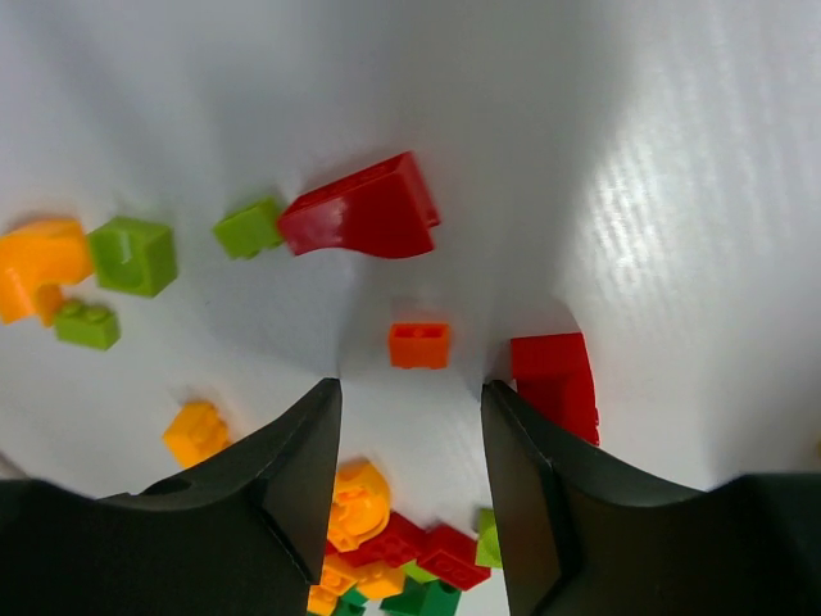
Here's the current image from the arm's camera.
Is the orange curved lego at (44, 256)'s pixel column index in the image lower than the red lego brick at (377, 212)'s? Yes.
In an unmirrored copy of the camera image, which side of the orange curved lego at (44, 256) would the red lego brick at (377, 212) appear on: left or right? Right.
